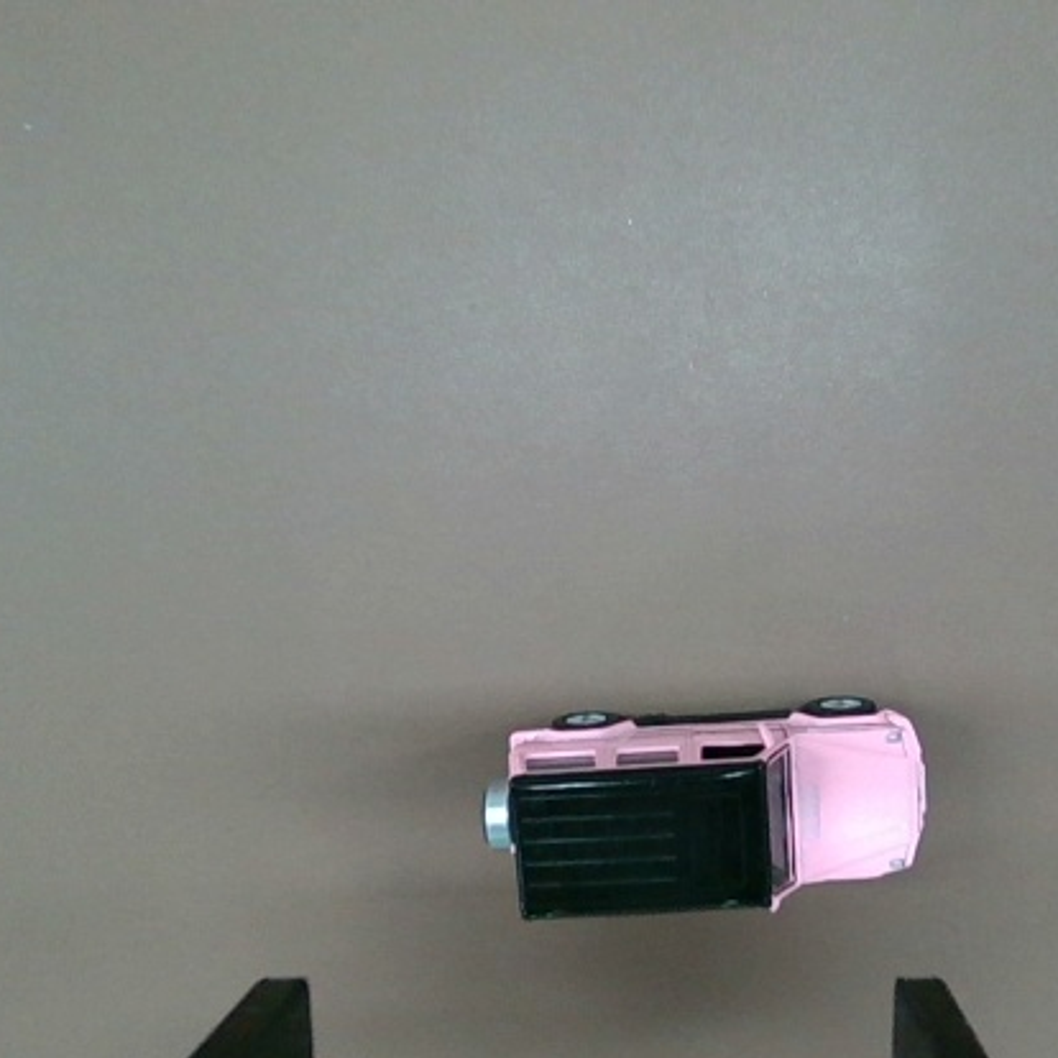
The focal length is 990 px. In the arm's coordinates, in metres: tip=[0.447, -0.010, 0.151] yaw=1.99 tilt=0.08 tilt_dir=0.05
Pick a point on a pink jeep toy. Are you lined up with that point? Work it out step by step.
Pink jeep toy: pixel (737, 806)
Going straight down, the gripper lands at: (640, 790)
Offset right in the picture ≈ 0.026 m
Offset up in the picture ≈ -0.005 m
Picture right, in the arm's axes = (cos(yaw), sin(yaw)) = (cos(1.99), sin(1.99)) = (-0.407, 0.913)
Picture up, in the arm's axes = (-sin(yaw), cos(yaw)) = (-0.913, -0.407)
Move = offset right × picture right + offset up × picture up = 0.026 × (-0.407, 0.913) + (-0.005) × (-0.913, -0.407) = (-0.006, 0.026) m
Goal = tip + move = (0.447, -0.010) + (-0.006, 0.026) = (0.441, 0.016) m
Distance to move = √((-0.006)² + 0.026²) = 0.027 m
Lined up (within 0.02 m)? 0.027 ≥ 0.02, so no
